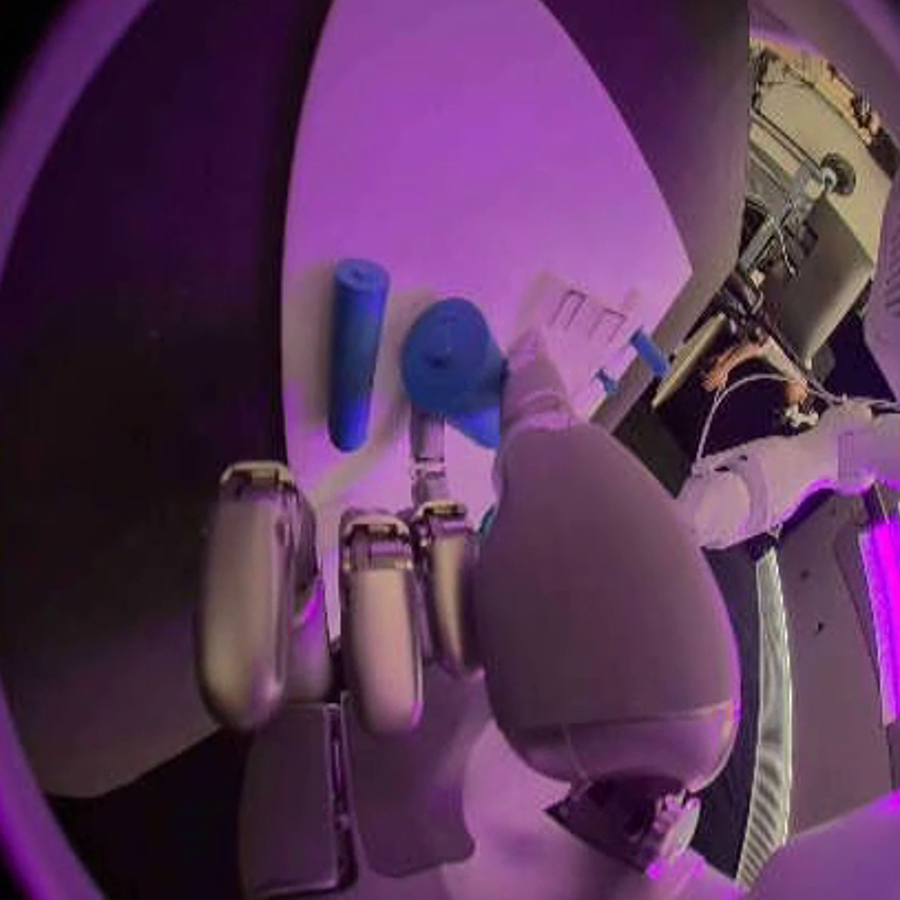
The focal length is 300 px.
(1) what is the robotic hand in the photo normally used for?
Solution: It's used for grasping and moving objects.
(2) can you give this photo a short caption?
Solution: robot hand reaching for blue objects under purple light
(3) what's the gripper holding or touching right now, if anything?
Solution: It's touching a blue object with a round top.
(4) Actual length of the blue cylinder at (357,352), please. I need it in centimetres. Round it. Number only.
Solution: 5
